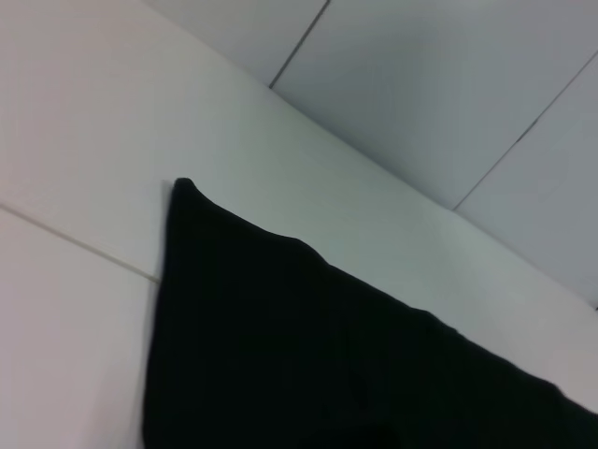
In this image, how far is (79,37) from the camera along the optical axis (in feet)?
1.639

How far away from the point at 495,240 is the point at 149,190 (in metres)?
0.717

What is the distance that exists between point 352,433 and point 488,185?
68.4 cm

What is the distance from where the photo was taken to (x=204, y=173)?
0.435 metres

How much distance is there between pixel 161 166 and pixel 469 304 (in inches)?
14.04

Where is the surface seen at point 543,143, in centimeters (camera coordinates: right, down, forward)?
(37.8, -12.7, 86.8)

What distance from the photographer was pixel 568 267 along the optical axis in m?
0.970

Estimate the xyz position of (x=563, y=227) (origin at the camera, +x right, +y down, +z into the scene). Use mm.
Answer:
(441, 0, 935)

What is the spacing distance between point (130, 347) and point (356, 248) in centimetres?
29.8

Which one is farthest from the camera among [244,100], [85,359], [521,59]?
[521,59]

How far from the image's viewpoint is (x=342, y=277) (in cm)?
44.1

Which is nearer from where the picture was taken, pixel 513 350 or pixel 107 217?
pixel 107 217

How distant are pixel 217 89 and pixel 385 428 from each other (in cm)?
43.8

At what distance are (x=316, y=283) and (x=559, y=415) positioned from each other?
265mm

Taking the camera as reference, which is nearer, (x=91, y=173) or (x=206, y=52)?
(x=91, y=173)

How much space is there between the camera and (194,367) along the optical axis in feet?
0.853

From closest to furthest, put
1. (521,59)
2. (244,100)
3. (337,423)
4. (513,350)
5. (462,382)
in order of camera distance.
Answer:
(337,423)
(462,382)
(513,350)
(244,100)
(521,59)

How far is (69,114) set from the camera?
0.377m

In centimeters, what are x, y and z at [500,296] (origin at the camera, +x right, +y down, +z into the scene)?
(24.8, 8.2, 68.7)

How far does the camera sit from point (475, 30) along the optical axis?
2.582ft

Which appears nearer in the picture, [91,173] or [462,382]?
[91,173]

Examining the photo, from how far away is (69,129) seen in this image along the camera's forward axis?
361 mm

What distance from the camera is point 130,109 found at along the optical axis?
1.451 ft
